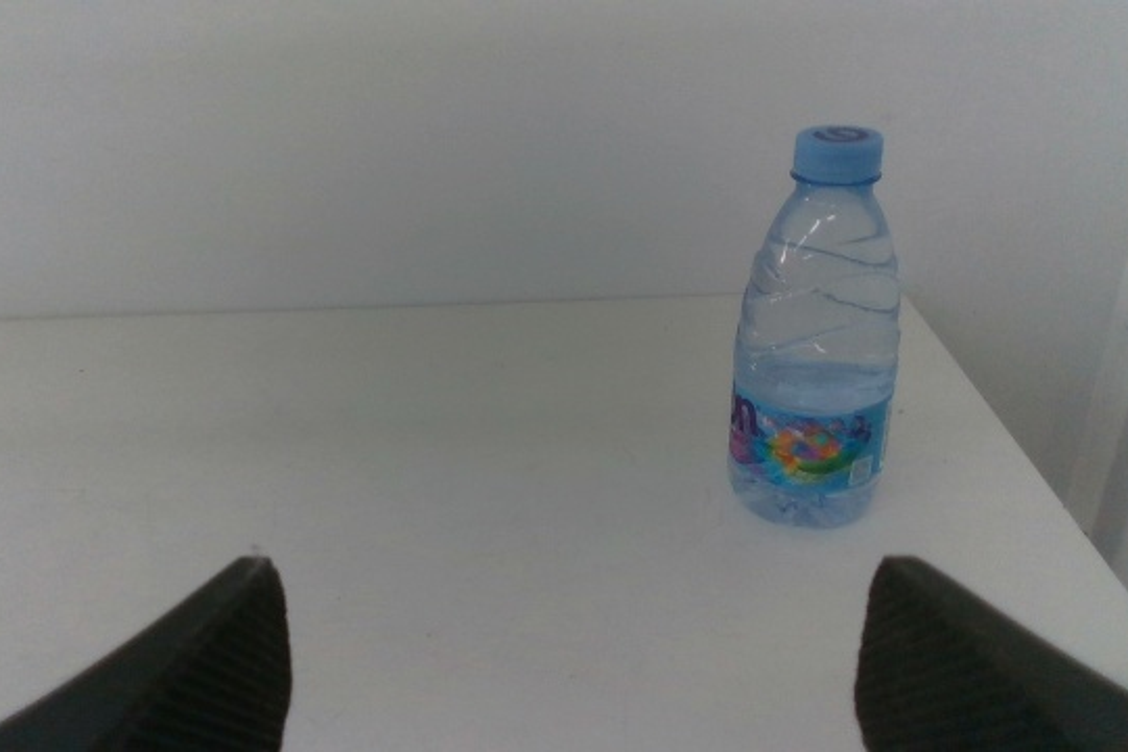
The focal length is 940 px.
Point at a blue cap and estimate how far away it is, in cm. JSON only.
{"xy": [838, 149], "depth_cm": 33.3}
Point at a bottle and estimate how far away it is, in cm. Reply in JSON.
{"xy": [819, 324], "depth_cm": 36.2}
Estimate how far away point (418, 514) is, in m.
0.44
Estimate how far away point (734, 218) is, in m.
0.62
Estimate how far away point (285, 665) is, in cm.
11.5
